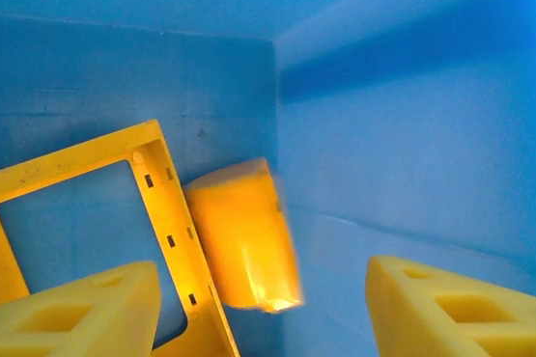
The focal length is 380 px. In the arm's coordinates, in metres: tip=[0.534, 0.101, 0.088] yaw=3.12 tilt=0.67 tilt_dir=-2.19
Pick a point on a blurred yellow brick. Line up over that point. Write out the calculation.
Blurred yellow brick: at (242, 234)
Going straight down, the gripper lands at: (214, 247)
Offset right in the picture ≈ 0.008 m
Offset up in the picture ≈ 0.004 m
Picture right, in the arm's axes = (cos(yaw), sin(yaw)) = (cos(3.12), sin(3.12)) = (-1.000, 0.022)
Picture up, in the arm's axes = (-sin(yaw), cos(yaw)) = (-0.022, -1.000)
Move = offset right · picture right + offset up · picture up = 0.008 · (-1.000, 0.022) + 0.004 · (-0.022, -1.000) = (-0.008, -0.004) m
New position = tip + move = (0.534, 0.101) + (-0.008, -0.004) = (0.526, 0.097) m
Distance to move = √((-0.008)² + (-0.004)²) = 0.009 m
Already lined up (within 0.02 m)? 0.009 < 0.02, so yes
